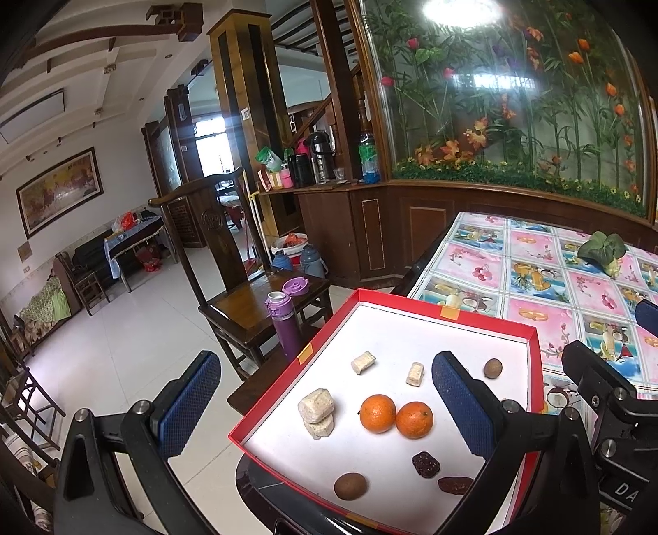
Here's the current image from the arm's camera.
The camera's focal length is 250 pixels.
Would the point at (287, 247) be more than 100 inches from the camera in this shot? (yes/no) No
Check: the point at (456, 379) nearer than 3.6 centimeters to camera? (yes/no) No
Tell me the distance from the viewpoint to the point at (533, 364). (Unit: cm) 20.7 centimeters
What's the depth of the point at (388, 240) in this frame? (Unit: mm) 1627 millimeters
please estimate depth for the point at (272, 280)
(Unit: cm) 110.3 centimeters
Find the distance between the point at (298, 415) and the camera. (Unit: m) 0.227 meters
